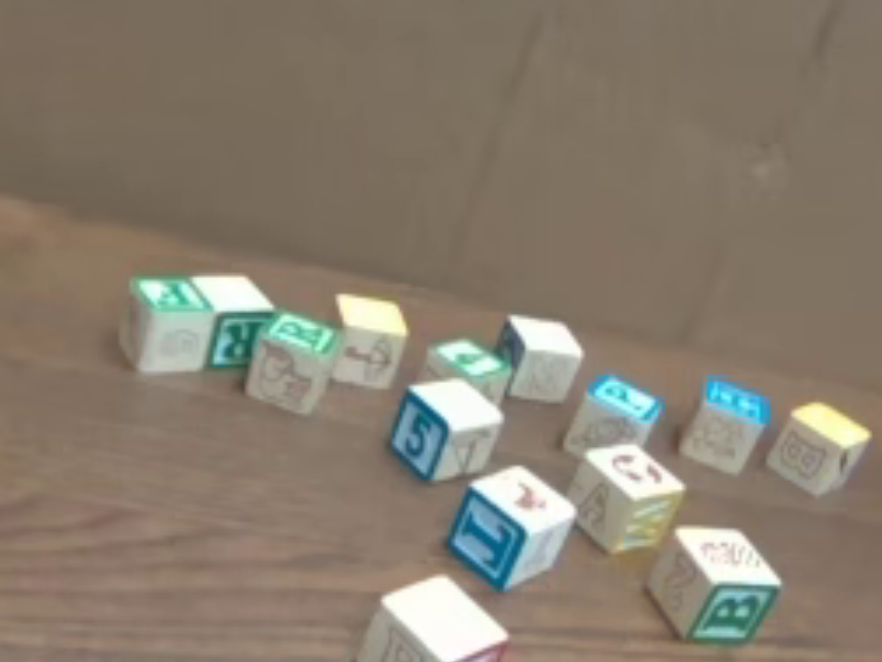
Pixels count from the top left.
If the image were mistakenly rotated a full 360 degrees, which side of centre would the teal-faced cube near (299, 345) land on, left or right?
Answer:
left
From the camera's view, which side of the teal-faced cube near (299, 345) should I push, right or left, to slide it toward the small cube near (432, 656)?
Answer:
left
